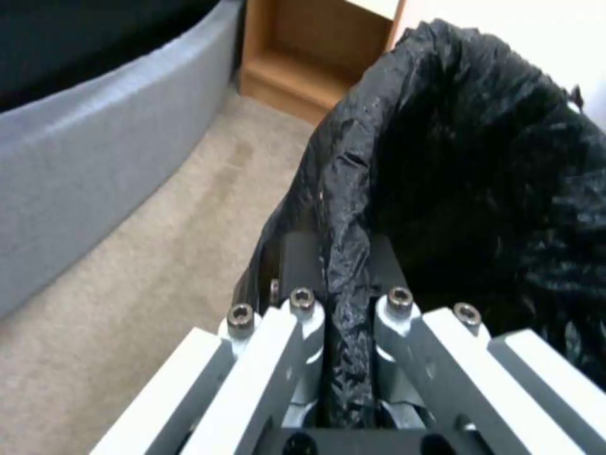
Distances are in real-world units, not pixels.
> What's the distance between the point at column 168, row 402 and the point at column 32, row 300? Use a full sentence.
The actual distance between the point at column 168, row 402 and the point at column 32, row 300 is close to 20.2 inches.
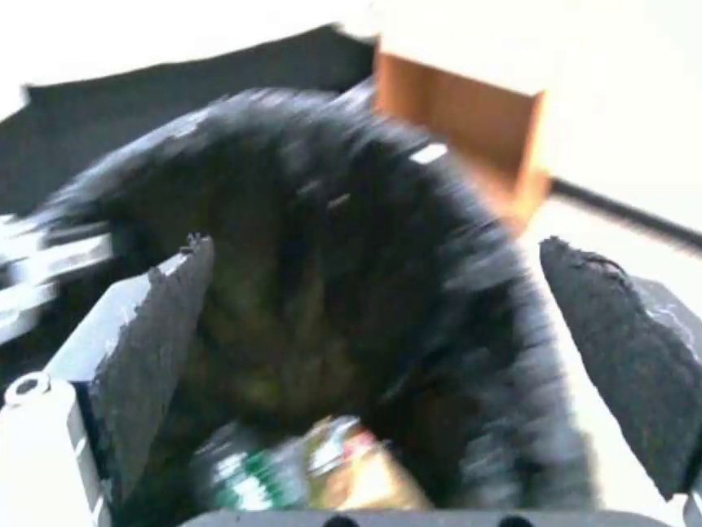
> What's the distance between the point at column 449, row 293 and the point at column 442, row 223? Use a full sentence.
The actual distance between the point at column 449, row 293 and the point at column 442, row 223 is close to 1.2 inches.
